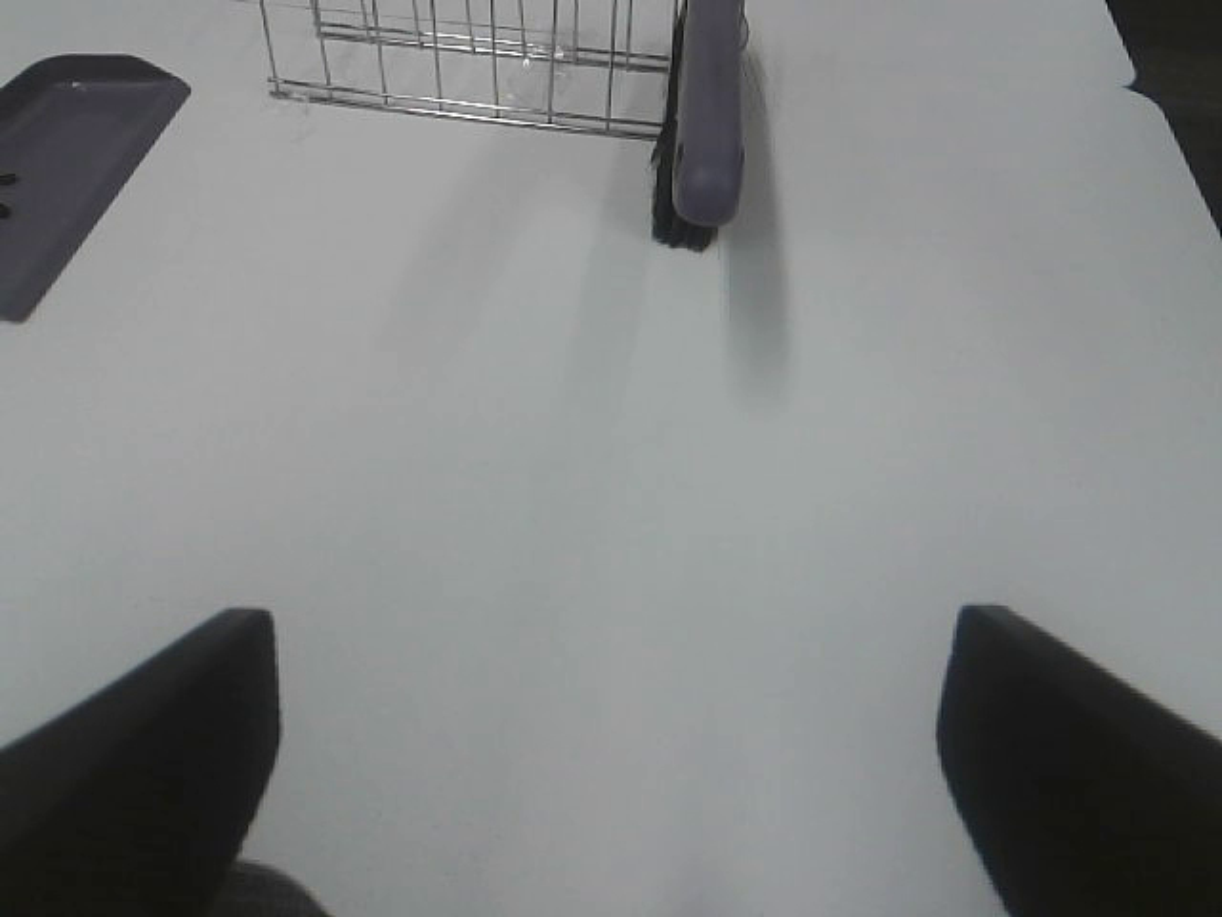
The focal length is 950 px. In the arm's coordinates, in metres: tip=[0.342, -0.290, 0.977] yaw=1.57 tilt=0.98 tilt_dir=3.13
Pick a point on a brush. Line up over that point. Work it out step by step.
Brush: pixel (699, 117)
Where the gripper would land: below the image
Gap right in the image: about 0.045 m
Gap up in the image: about 0.291 m
Image right, in the arm's axes = (cos(yaw), sin(yaw)) = (cos(1.57), sin(1.57)) = (0.001, 1.000)
Image up, in the arm's axes = (-sin(yaw), cos(yaw)) = (-1.000, 0.001)
Move = gap right * image right + gap up * image up = 0.045 * (0.001, 1.000) + 0.291 * (-1.000, 0.001) = (-0.291, 0.045) m
Goal = tip + move = (0.342, -0.290) + (-0.291, 0.045) = (0.051, -0.245) m
Length of the move = sqrt((-0.291)^2 + 0.045^2) = 0.294 m
Lined up already (within 0.02 m)? 0.294 >= 0.02, so no
